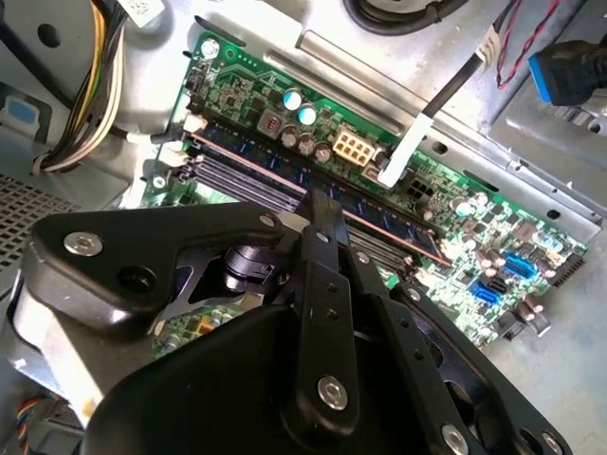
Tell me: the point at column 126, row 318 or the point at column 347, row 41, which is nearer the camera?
I'd say the point at column 126, row 318.
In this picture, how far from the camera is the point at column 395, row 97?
Roughly 19.3cm.
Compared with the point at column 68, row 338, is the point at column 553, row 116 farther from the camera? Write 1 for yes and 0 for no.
1
